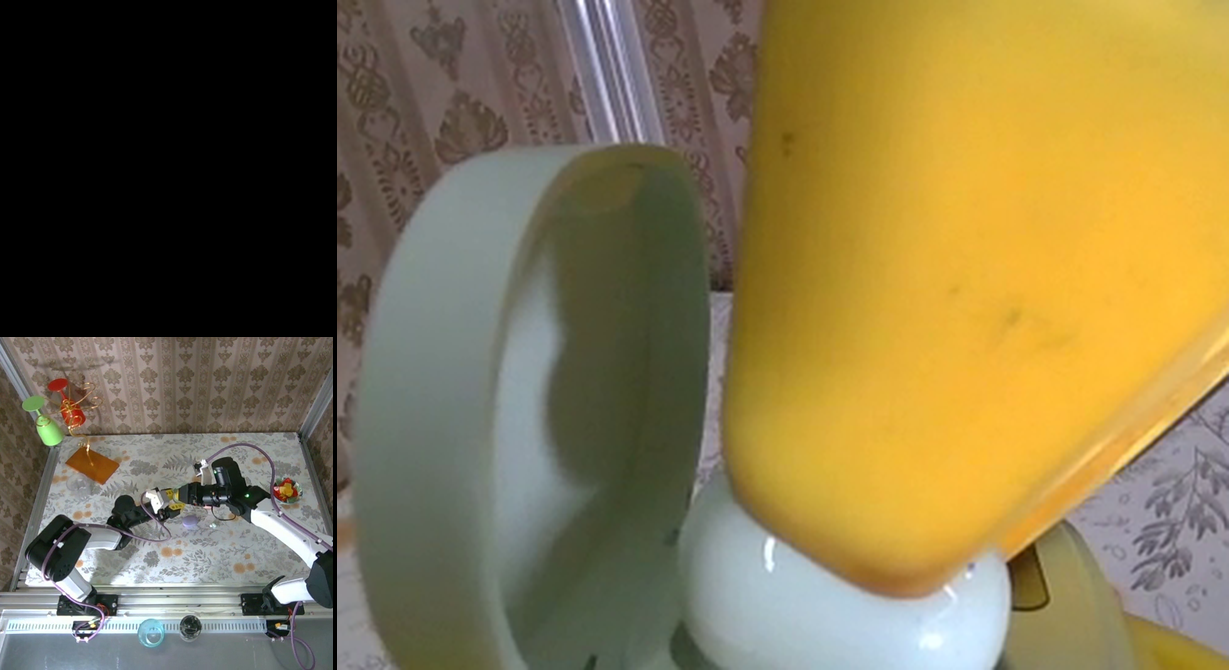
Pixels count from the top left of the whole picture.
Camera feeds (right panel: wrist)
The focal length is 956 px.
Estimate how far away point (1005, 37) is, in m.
0.042
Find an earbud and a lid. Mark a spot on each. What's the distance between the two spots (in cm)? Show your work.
Earbud: pixel (851, 643), depth ≈ 5.7 cm
Lid: pixel (521, 429), depth ≈ 7.1 cm
Difference across the image ≈ 2.7 cm
Depth difference = 7.1 - 5.7 = 1.4 cm
Total distance = √(difference across the image² + depth difference²) = √(2.7² + 1.4²) = 3.0 cm
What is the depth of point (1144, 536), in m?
0.413
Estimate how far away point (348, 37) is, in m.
0.584
